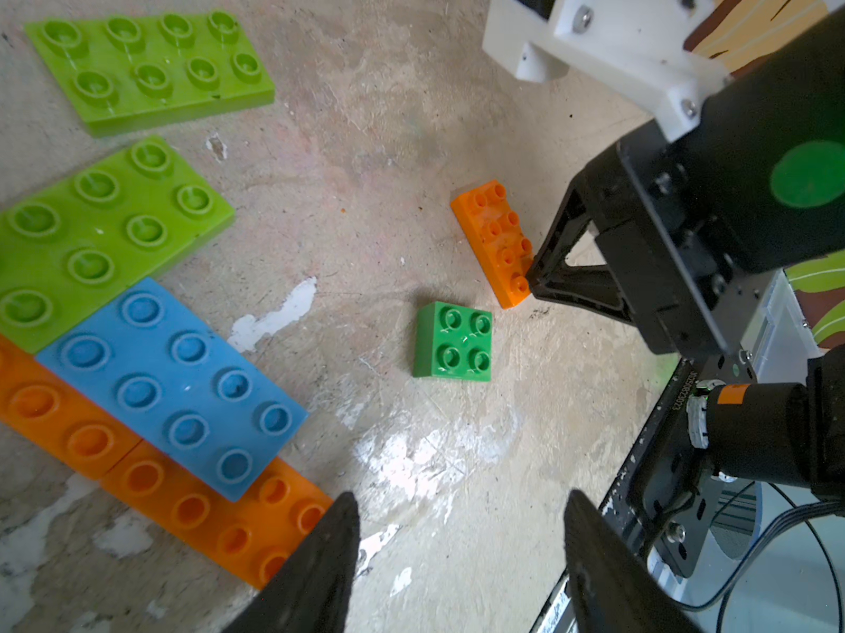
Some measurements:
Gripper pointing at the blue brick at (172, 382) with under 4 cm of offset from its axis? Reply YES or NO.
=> NO
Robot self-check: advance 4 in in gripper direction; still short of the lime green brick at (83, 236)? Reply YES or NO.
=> NO
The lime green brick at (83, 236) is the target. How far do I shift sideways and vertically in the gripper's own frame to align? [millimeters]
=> To center the lime green brick at (83, 236) on the tool axis, the gripper moves 112 mm to the left and 59 mm up.
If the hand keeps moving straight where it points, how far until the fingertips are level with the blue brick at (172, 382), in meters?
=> Looking down the gripper's axis, the fingertips are behind the blue brick at (172, 382) by 0.025 m.
